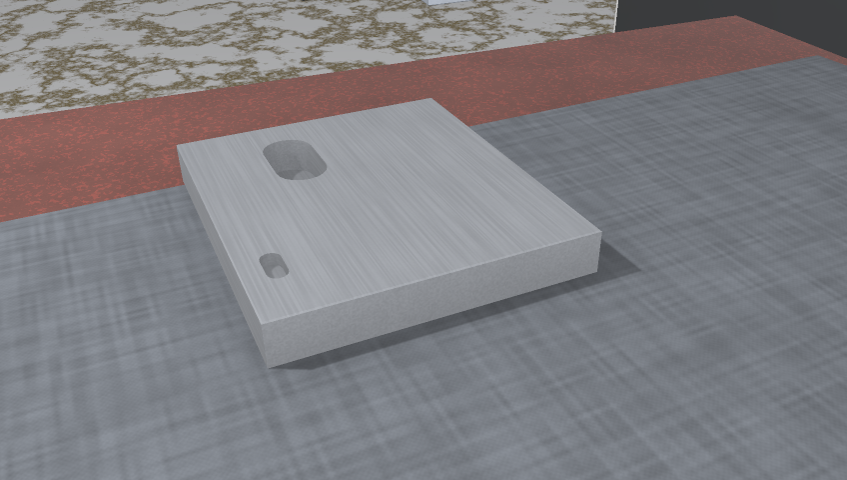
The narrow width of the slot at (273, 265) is 0.8 cm.
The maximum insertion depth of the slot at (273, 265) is 0.5 cm.
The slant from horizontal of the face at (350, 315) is 90 deg.
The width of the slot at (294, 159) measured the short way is 2.1 cm.
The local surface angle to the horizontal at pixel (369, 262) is 0 deg.
